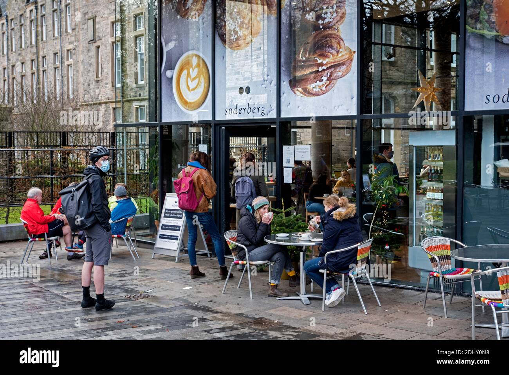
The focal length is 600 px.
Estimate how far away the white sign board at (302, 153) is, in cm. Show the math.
Opposite edges: (294, 153), (311, 153)
Physical size ≈ 26.2 cm
Apparent size = 311 - 294 = 17 px
Distance = focal length × physical size / apparent size = 600 × 26.2 / 17 = 924.7 cm
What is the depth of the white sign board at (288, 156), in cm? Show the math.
Opposite edges: (288, 145), (288, 167)
Physical size ≈ 35.0 cm
Apparent size = 167 - 145 = 22 px
Distance = focal length × physical size / apparent size = 600 × 35.0 / 22 = 954.5 cm
